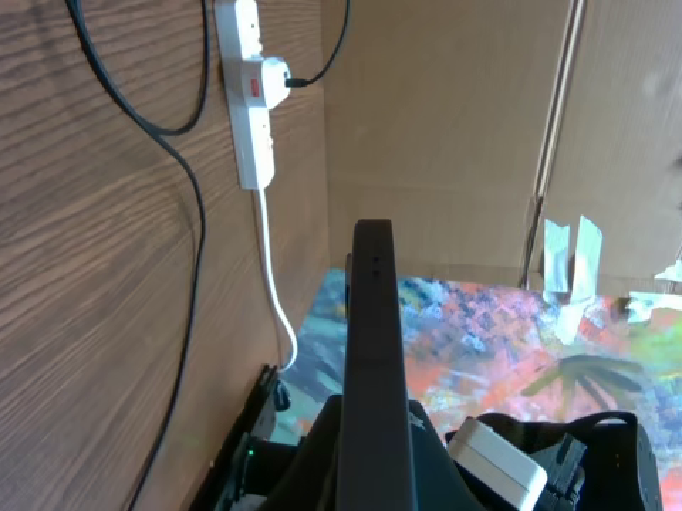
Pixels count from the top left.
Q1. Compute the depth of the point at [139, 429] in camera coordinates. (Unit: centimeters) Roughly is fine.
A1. 42

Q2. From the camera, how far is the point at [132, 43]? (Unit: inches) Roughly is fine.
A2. 14

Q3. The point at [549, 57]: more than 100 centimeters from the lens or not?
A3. No.

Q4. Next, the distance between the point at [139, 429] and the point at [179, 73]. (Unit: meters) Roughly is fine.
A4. 0.32

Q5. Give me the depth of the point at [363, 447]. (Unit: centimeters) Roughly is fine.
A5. 7

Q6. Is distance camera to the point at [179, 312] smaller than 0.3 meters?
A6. No.

